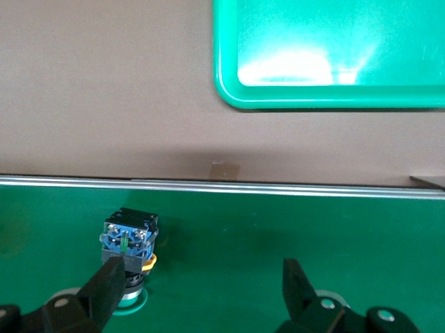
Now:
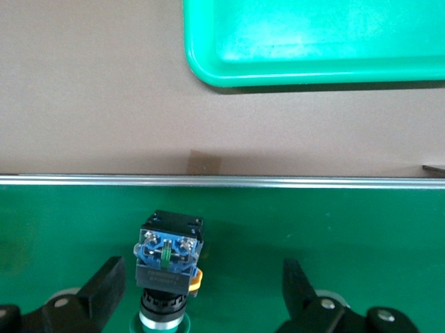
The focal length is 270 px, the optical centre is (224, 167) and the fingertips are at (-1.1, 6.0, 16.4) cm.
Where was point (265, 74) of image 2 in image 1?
[280, 99]
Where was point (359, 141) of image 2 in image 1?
[357, 155]
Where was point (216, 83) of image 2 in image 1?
[238, 105]
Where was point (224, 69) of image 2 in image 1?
[245, 93]
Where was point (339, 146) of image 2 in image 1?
[340, 158]
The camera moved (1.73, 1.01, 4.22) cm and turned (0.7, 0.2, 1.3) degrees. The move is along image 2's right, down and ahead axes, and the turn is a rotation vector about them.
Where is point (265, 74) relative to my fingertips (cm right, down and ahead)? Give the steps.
Same point in image 1: (280, 99)
Lens distortion: small
With the camera's turn undone = (280, 99) rotated by (-0.7, -0.2, -1.3) degrees = (277, 101)
Parallax in y = 101 - 74 = 27 px
Pixels from centre = 101 - 167 = -66 px
Depth = (focal length * move down - pixels from centre * move ahead) / parallax = (270 * 1.01 - (-66) * 4.22) / 27 = (272.7 - (-278.52)) / 27 = 551.22 / 27 = 20.4 cm
Right of the camera = (x - centre x) * depth / focal length = (265 - 224) * 20.4 / 270 = 3.1 cm
Down from the camera = (y - centre y) * depth / focal length = (74 - 167) * 20.4 / 270 = -7.0 cm
From the fingertips = (right, down, depth) - fingertips = (3.1, -7.0, 20.4) - (-1.1, 6.0, 16.4) = (4.2, -13.0, 4.0) cm
Between the fingers? no
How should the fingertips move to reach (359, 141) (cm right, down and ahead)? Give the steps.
Same point in image 1: (357, 155)
Lens distortion: small
With the camera's turn undone = (357, 155) rotated by (-0.7, -0.2, -1.3) degrees = (355, 155)
Parallax in y = 155 - 141 = 14 px
Pixels from centre = 155 - 167 = -12 px
Depth = (focal length * move down - pixels from centre * move ahead) / parallax = (270 * 1.01 - (-12) * 4.22) / 14 = (272.7 - (-50.64)) / 14 = 323.34 / 14 = 23.1 cm
Right of the camera = (x - centre x) * depth / focal length = (359 - 224) * 23.1 / 270 = 11.6 cm
Down from the camera = (y - centre y) * depth / focal length = (141 - 167) * 23.1 / 270 = -2.2 cm
From the fingertips = (right, down, depth) - fingertips = (11.6, -2.2, 23.1) - (-1.1, 6.0, 16.4) = (12.7, -8.2, 6.7) cm
Between the fingers? no
